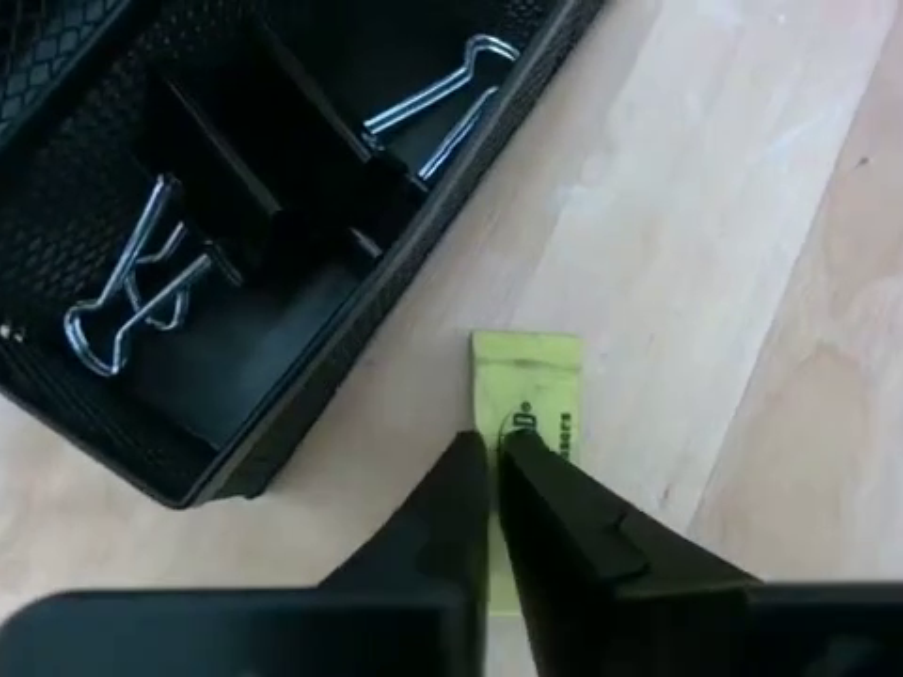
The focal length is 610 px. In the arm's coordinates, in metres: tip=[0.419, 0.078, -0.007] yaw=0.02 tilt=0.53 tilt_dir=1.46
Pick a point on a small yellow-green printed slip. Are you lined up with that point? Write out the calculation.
Small yellow-green printed slip: at (527, 384)
Where the gripper would land: (490, 451)
Gap right in the image ≈ 0.003 m
Gap up in the image ≈ 0.011 m
Image right, in the arm's axes = (cos(yaw), sin(yaw)) = (cos(0.02), sin(0.02)) = (1.000, 0.020)
Image up, in the arm's axes = (-sin(yaw), cos(yaw)) = (-0.020, 1.000)
Move = gap right × image right + gap up × image up = 0.003 × (1.000, 0.020) + 0.011 × (-0.020, 1.000) = (0.003, 0.011) m
Goal = tip + move = (0.419, 0.078) + (0.003, 0.011) = (0.422, 0.089) m
Length of the move = √(0.003² + 0.011²) = 0.011 m
Lined up (within 0.02 m)? 0.011 < 0.02, so yes
